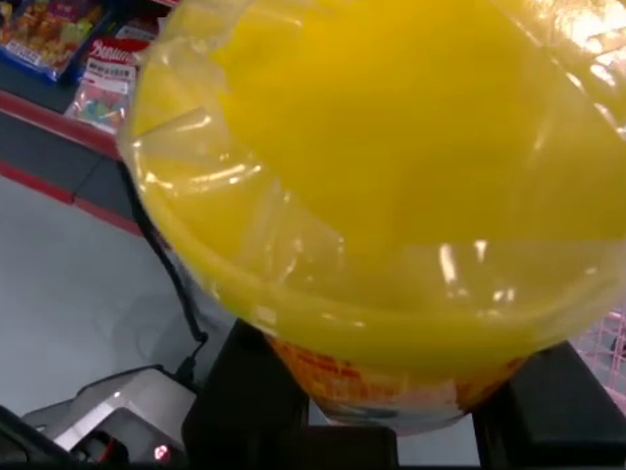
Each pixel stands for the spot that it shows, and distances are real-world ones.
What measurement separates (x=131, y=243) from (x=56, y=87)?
1.676ft

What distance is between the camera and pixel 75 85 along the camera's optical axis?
0.81 meters

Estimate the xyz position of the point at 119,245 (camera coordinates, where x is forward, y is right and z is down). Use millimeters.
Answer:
(1242, -525, 30)

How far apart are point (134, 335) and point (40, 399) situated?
10.34 inches

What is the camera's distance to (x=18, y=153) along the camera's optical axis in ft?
4.17

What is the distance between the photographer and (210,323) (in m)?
1.15

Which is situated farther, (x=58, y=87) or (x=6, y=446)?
(x=58, y=87)

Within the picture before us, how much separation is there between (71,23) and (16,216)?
2.289 feet

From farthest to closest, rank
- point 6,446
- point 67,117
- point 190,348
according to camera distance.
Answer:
1. point 190,348
2. point 67,117
3. point 6,446

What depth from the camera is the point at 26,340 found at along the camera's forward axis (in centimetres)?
119.3

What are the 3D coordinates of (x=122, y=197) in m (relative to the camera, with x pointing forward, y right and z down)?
(1.196, -0.499, -0.097)

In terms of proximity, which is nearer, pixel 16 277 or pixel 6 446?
pixel 6 446

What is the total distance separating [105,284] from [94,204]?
0.705ft

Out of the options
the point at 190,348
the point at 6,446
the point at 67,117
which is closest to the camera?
the point at 6,446

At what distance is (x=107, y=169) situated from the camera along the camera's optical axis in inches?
48.30

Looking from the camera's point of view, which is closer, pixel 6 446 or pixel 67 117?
pixel 6 446

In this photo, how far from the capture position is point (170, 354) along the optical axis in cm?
114.3

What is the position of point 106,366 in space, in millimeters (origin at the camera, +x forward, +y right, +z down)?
(1149, -520, 333)

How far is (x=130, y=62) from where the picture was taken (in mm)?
778

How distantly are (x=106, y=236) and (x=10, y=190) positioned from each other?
0.34m

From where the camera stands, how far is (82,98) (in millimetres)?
795

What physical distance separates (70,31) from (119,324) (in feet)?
2.29

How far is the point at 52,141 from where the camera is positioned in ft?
4.16
